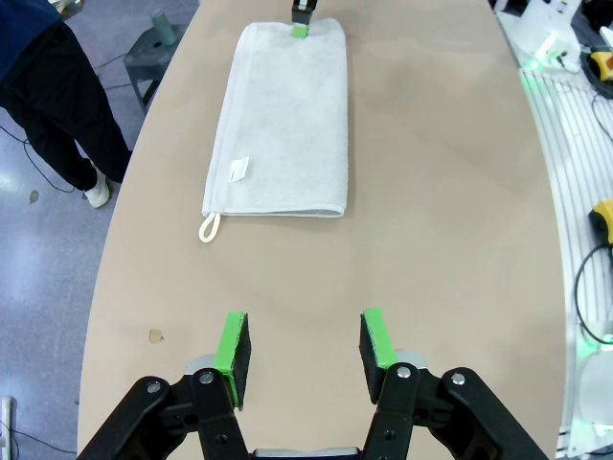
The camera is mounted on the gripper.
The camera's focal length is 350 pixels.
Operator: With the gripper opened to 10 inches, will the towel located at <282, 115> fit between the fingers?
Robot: Yes.
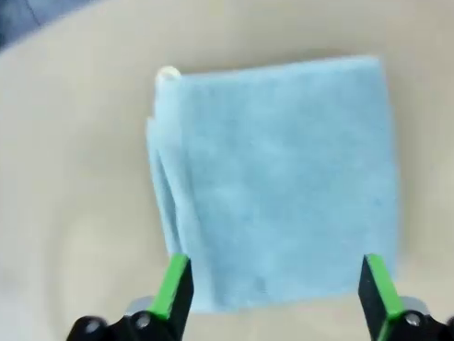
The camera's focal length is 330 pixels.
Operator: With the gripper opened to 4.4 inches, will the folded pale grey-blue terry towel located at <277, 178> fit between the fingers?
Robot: No.
